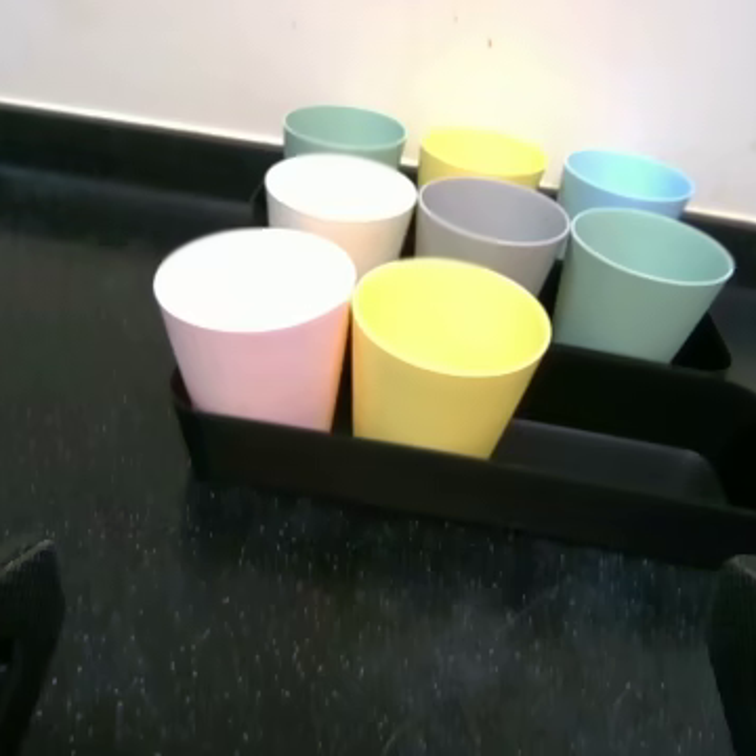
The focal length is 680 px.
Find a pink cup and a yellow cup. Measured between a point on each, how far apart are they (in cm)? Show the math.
Pink cup: pixel (253, 286), depth ≈ 29.0 cm
Yellow cup: pixel (450, 322), depth ≈ 29.7 cm
Gap across the image ≈ 8.6 cm
Depth gap = 29.7 - 29.0 = 0.7 cm
Total distance = sqrt(gap across the image^2 + depth gap^2) = sqrt(8.6^2 + 0.7^2) = 8.6 cm
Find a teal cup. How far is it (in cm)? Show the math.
Position in the image: (637, 305)
Opposite edges: (563, 269), (713, 299)
Size in pixels = sqrt((713 - 563)^2 + (299 - 269)^2) = 153 px
Actual size ≈ 6.7 cm
Depth = focal length * actual size / size in pixels = 680 * 6.7 / 153 = 29.8 cm
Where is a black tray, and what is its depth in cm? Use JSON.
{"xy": [645, 465], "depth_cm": 32.8}
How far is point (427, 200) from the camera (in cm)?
34.8
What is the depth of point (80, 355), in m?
0.353
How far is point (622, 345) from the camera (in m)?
0.320
